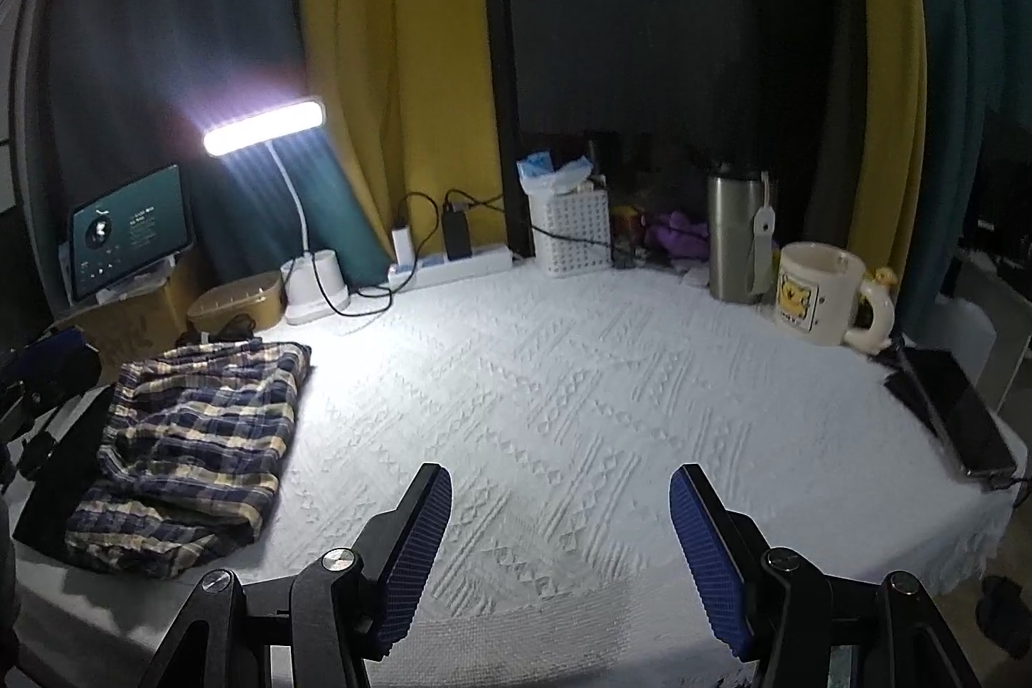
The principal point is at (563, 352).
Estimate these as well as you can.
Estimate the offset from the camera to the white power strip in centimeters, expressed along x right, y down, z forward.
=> (-9.9, -15.3, 63.6)
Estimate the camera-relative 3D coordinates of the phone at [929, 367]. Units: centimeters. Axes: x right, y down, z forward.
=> (35.2, 0.6, 31.0)
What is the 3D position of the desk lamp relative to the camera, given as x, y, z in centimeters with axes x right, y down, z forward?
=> (-37.0, -11.9, 57.1)
